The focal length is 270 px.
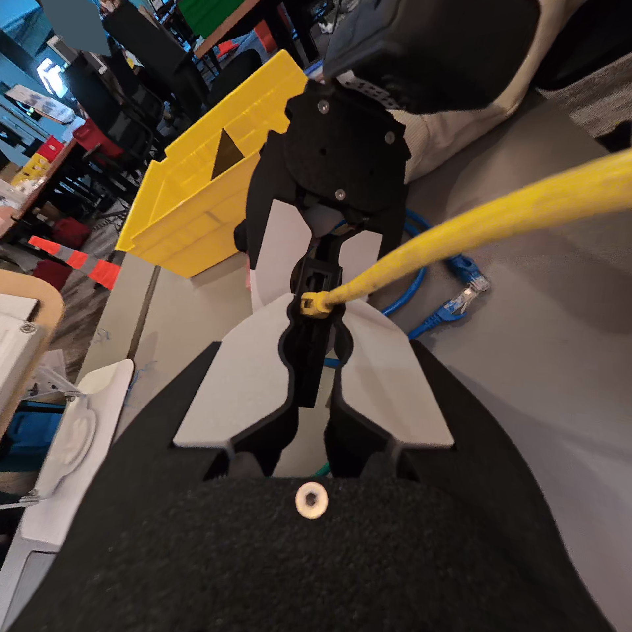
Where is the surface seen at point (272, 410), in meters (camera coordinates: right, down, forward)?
(-0.011, 0.025, 0.070)

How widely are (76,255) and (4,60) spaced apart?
5563 mm

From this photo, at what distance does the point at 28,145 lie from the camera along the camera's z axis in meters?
3.948

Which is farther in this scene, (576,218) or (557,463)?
(557,463)

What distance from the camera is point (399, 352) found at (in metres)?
0.089

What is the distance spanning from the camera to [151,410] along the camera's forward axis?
0.070m

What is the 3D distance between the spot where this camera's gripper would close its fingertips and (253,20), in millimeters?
1725

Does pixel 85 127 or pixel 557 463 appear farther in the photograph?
pixel 85 127

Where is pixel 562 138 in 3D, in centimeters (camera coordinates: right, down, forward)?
(20.0, -14.5, 21.6)

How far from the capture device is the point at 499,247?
205 mm

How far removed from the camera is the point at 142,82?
296.9 cm

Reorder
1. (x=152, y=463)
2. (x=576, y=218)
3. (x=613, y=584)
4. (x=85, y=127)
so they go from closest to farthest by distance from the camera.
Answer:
(x=576, y=218) < (x=152, y=463) < (x=613, y=584) < (x=85, y=127)

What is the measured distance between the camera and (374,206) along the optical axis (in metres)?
0.156

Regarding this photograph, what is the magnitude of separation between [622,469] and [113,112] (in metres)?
3.408

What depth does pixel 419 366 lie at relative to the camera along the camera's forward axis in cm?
8.3

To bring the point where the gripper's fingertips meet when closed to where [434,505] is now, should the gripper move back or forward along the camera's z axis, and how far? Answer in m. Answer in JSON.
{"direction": "back", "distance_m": 0.095}

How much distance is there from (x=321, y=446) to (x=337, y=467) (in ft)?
0.066

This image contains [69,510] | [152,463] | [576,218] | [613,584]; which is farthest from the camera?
[69,510]

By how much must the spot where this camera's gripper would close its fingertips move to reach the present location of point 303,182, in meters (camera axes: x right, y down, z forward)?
(-0.006, -0.062, 0.000)

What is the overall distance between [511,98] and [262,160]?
22.9 centimetres

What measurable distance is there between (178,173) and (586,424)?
59.6 cm

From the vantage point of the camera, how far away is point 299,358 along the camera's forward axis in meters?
0.142

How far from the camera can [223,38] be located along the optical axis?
121.3 centimetres

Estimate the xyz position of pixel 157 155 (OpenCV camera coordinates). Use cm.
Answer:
(-178.1, -180.7, 297.9)

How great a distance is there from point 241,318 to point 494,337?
25.8 centimetres

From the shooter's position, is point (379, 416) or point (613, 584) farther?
point (613, 584)

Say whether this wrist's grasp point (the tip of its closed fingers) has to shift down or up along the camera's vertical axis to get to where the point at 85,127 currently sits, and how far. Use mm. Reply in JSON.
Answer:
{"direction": "up", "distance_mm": 1518}
